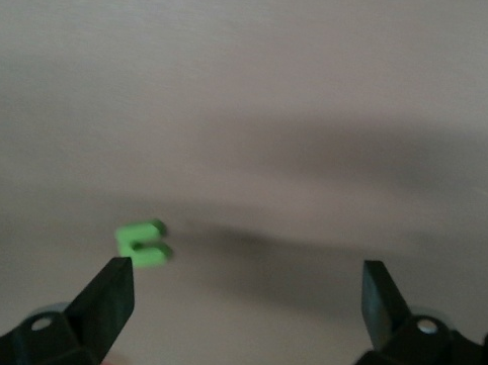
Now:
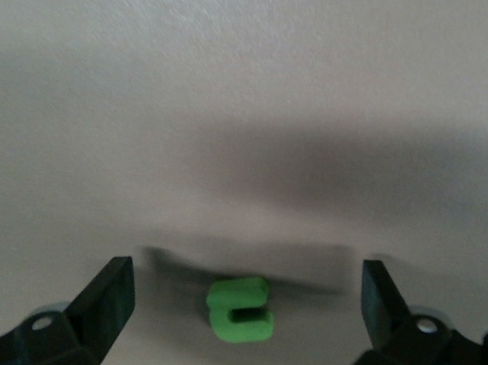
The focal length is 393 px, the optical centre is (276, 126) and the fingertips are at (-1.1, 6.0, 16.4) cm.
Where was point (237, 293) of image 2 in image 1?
[137, 230]
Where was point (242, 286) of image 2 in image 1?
[141, 226]
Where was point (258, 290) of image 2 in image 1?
[154, 229]
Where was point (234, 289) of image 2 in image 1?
[136, 227]
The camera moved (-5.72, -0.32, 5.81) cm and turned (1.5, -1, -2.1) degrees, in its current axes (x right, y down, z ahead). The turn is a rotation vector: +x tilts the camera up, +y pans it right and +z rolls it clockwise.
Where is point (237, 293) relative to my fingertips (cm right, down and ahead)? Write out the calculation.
In image 1: (137, 230)
Lens distortion: small
With the camera's turn undone = (137, 230) rotated by (-1.5, 1, 2.1) degrees = (140, 235)
Parallax in x = 140 − 237 = -97 px
Pixels from centre = 140 − 276 = -136 px
Depth = (focal length × move right − pixels from centre × move ahead) ÷ parallax = (393 × (-5.72) − (-136) × 5.81) ÷ (-97) = (-2247.96 − (-790.16)) ÷ (-97) = -1457.8 ÷ (-97) = 15.0 cm
Right of the camera = (x − centre x) × depth ÷ focal length = (237 − 276) × 15.0 ÷ 393 = -1.5 cm
Down from the camera = (y − centre y) × depth ÷ focal length = (293 − 126) × 15.0 ÷ 393 = 6.4 cm
From the fingertips = (right, down, depth) − fingertips = (-1.5, 6.4, 15.0) − (-1.1, 6.0, 16.4) = (-0.4, 0.4, -1.4) cm
Between the fingers? yes
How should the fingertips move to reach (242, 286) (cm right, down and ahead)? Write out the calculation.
In image 1: (141, 226)
Lens distortion: small
With the camera's turn undone = (141, 226) rotated by (-1.5, 1, 2.1) degrees = (144, 231)
Parallax in x = 144 − 242 = -98 px
Pixels from centre = 144 − 276 = -132 px
Depth = (focal length × move right − pixels from centre × move ahead) ÷ parallax = (393 × (-5.72) − (-132) × 5.81) ÷ (-98) = (-2247.96 − (-766.92)) ÷ (-98) = -1481.04 ÷ (-98) = 15.1 cm
Right of the camera = (x − centre x) × depth ÷ focal length = (242 − 276) × 15.1 ÷ 393 = -1.3 cm
Down from the camera = (y − centre y) × depth ÷ focal length = (286 − 126) × 15.1 ÷ 393 = 6.1 cm
From the fingertips = (right, down, depth) − fingertips = (-1.3, 6.1, 15.1) − (-1.1, 6.0, 16.4) = (-0.2, 0.1, -1.3) cm
Between the fingers? yes
